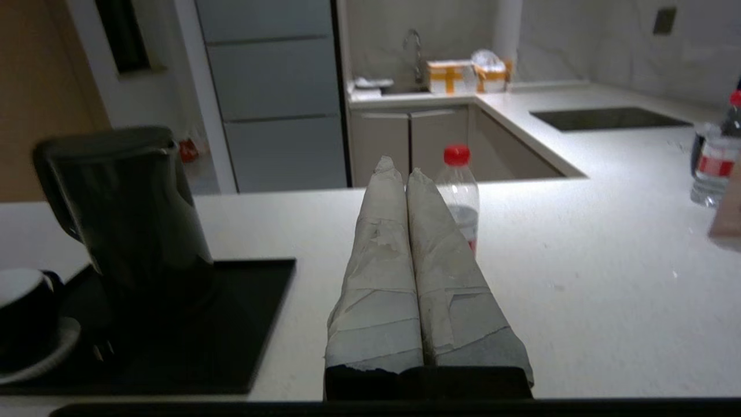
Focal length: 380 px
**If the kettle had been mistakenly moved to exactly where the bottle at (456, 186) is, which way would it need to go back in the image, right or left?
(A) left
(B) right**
A

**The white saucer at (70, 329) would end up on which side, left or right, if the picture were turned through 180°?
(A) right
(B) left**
A

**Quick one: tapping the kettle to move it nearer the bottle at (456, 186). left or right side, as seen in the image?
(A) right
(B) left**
B

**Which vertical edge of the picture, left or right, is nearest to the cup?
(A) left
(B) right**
A

